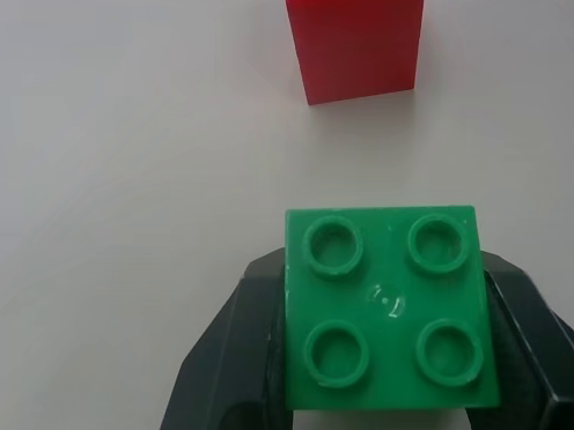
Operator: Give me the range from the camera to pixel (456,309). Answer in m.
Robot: The depth is 0.070 meters.
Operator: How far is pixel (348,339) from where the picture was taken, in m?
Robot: Looks like 0.071 meters.
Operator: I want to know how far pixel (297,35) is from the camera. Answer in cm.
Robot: It's roughly 11.4 centimeters from the lens.
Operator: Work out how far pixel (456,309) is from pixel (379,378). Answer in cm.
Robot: About 1.6 centimeters, straight-line.
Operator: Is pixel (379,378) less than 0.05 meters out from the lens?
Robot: nope
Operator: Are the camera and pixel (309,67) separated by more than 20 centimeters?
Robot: nope
